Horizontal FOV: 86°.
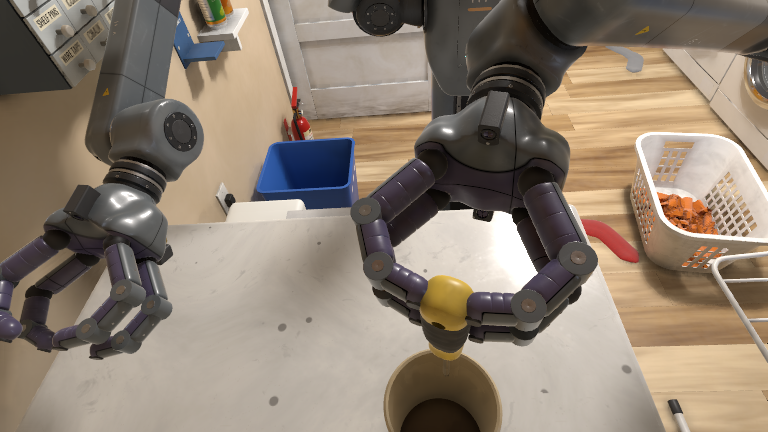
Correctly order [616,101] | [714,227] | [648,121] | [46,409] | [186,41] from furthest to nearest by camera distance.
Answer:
[616,101] → [648,121] → [714,227] → [186,41] → [46,409]

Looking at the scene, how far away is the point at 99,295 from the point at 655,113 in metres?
2.613

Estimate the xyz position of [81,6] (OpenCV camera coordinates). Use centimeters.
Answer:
(-49.2, -34.1, 67.5)

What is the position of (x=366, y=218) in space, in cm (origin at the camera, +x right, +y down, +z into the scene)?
(-1.2, 0.2, 27.4)

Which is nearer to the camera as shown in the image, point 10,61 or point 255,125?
point 10,61

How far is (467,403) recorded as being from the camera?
0.535m

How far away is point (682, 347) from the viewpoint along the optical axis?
1.421 meters

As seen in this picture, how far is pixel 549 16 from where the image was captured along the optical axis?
307mm

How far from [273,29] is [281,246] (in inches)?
64.88

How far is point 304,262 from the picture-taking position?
0.748m

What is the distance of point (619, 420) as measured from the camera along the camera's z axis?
0.533 m

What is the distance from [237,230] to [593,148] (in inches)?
76.05

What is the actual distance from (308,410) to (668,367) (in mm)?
1346

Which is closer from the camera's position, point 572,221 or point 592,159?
point 572,221

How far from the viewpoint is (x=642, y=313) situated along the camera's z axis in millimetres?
1516

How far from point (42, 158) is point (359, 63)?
1737 mm

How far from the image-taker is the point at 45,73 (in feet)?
2.083

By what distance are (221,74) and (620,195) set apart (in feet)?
5.803

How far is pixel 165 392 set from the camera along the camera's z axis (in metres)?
0.612

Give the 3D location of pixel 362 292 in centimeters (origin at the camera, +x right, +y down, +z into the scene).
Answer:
(-3.6, 12.8, 69.5)

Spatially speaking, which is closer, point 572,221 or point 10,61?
point 572,221

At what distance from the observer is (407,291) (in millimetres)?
248

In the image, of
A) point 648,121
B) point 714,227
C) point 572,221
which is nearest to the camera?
point 572,221
